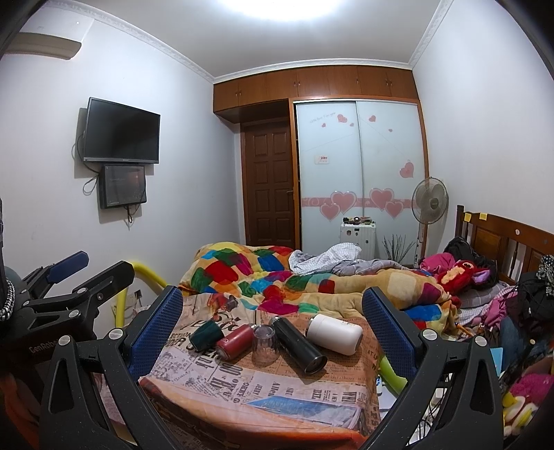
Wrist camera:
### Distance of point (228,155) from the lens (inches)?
The camera is 115.6 in from point (228,155).

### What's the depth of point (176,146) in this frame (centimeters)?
About 187.5 cm.

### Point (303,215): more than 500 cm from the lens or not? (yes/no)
no

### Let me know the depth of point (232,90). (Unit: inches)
I'd say 91.3 in.

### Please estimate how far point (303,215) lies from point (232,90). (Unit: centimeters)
Just about 185.2 cm.

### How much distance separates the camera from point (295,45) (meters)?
Roughly 1.635 m from the viewpoint.

